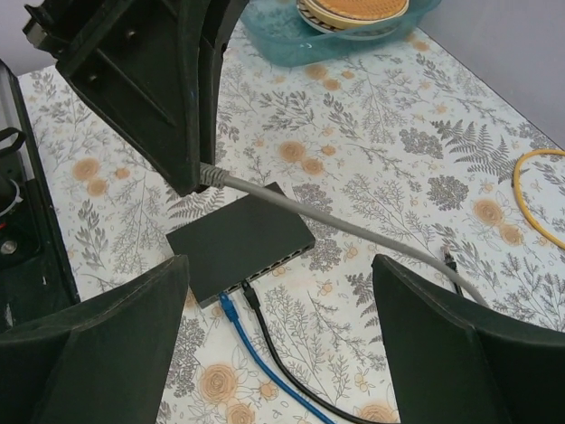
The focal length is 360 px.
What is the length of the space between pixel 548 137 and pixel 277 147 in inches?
17.19

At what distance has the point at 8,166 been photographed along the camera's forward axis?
1.686 ft

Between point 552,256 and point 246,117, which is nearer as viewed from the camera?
point 552,256

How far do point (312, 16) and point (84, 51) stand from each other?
0.563m

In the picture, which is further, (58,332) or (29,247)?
(29,247)

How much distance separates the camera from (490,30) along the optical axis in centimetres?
58.2

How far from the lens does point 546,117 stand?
561mm

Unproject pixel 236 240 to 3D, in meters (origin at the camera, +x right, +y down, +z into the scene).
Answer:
(-0.056, 0.035, 0.435)

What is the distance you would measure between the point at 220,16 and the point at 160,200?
1.137 feet

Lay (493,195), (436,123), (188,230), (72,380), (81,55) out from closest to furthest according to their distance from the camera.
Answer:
(72,380) → (81,55) → (188,230) → (493,195) → (436,123)

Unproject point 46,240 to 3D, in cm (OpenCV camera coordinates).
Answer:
(-31.1, 3.7, 46.3)

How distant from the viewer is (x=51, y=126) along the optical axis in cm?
56.0

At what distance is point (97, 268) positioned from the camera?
17.46 inches

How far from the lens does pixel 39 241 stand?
458 mm

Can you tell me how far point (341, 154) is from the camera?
53.2 cm

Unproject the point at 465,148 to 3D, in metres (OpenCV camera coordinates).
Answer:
(0.279, -0.096, 0.539)

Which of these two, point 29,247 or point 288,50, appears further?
point 288,50

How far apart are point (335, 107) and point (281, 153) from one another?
5.10 inches

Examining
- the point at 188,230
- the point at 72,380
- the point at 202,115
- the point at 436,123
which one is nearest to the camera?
the point at 72,380

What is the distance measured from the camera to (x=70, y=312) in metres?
0.087

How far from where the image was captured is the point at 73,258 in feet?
1.474

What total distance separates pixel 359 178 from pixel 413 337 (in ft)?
1.392

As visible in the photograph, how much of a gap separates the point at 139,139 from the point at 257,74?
47.7cm
